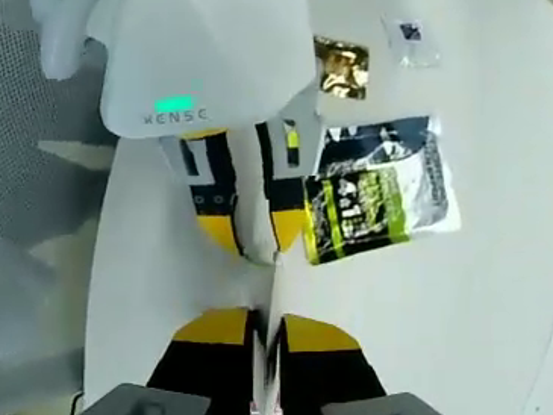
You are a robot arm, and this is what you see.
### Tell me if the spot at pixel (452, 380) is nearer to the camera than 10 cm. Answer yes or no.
No

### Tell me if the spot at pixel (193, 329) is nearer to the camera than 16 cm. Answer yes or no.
Yes

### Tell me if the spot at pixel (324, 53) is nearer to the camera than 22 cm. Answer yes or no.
No

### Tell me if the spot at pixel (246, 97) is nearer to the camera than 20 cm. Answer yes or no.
Yes

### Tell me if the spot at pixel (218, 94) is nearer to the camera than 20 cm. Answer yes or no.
Yes

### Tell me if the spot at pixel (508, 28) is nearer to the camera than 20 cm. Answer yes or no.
No

